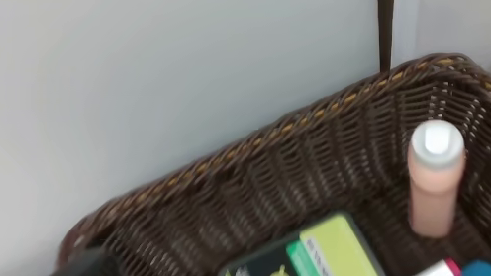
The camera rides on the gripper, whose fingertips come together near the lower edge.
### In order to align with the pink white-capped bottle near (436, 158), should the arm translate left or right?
Right.

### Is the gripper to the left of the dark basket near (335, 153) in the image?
Yes.

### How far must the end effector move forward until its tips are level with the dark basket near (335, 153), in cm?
Around 26.8 centimeters.

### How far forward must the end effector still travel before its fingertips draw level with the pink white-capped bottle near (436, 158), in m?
Around 0.199 meters.

